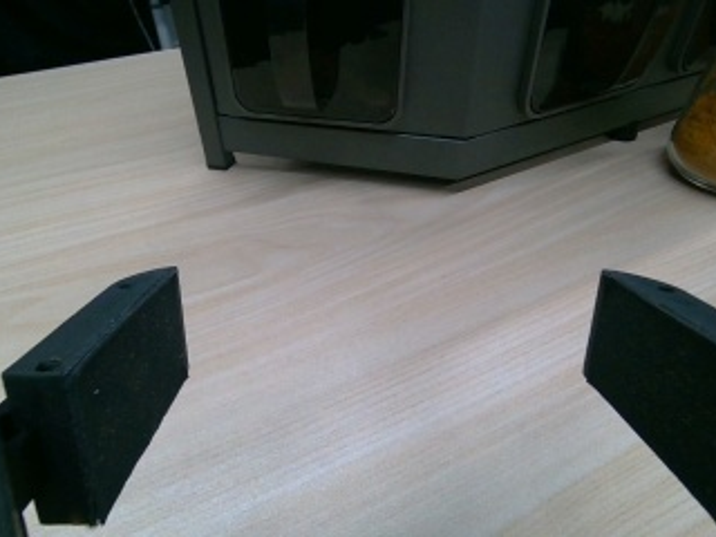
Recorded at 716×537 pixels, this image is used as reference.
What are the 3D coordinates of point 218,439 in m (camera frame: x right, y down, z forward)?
(-0.041, 0.050, 0.141)

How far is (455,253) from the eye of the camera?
0.211 m

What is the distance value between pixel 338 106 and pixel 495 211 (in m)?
0.090

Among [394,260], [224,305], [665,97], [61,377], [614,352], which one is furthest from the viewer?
[665,97]

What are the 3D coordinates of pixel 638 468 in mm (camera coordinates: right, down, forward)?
(76, 54, 133)

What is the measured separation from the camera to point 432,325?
17.7 cm

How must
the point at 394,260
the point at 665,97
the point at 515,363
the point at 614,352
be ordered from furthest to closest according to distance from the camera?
the point at 665,97 > the point at 394,260 > the point at 515,363 > the point at 614,352

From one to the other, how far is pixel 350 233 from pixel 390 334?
66 millimetres

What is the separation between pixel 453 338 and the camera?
0.172m

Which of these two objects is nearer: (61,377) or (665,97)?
(61,377)

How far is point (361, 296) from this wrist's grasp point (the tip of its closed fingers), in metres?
0.077

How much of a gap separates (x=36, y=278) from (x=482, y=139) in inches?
8.13

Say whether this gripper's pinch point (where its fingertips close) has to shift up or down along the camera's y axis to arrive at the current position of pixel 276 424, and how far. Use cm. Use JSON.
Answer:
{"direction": "down", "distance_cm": 3.9}

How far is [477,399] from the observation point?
0.152 metres

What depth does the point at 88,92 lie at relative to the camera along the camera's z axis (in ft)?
1.310

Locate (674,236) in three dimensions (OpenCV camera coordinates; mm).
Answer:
(140, -14, 219)

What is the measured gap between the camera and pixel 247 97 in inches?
9.33

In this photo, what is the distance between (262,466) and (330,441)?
2.0cm

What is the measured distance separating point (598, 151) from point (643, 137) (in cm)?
3.9

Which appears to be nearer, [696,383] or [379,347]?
[696,383]

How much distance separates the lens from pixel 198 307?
187mm

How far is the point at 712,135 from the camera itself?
0.234 m

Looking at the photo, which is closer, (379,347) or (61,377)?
(61,377)

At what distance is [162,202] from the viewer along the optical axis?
25.0cm

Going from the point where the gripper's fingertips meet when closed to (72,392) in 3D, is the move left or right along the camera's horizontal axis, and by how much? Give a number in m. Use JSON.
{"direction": "left", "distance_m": 0.043}

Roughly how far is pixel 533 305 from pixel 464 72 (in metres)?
0.101

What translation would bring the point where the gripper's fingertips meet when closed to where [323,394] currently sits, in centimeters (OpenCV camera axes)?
(-1.7, 3.2, 4.0)
